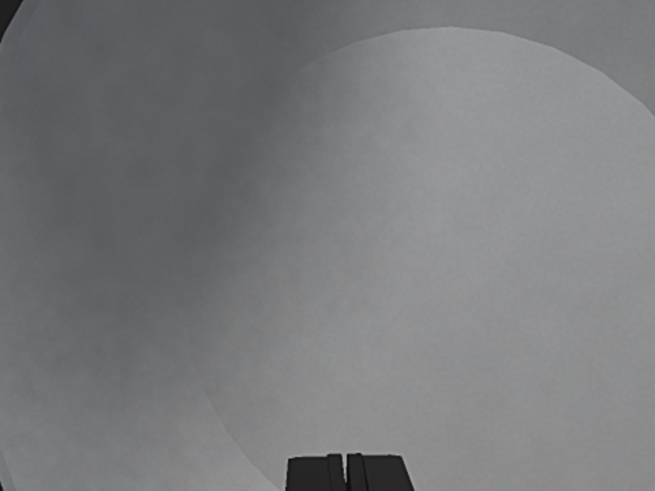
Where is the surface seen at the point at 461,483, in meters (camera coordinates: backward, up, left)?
(-0.134, -0.044, -0.025)

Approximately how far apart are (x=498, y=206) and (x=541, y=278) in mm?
15

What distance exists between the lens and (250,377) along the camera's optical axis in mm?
143

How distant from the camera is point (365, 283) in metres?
0.134

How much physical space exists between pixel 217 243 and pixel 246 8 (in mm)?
45

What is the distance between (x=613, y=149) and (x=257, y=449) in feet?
0.288

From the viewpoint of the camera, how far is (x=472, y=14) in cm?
12.2

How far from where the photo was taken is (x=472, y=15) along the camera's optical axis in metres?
0.122

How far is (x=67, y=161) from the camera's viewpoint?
134mm

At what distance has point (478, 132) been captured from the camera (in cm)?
12.5

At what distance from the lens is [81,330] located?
5.55 inches

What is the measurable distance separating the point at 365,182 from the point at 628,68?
4.7cm

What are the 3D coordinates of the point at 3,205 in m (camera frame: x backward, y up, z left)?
(-0.132, 0.008, 0.061)

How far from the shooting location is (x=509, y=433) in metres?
0.130
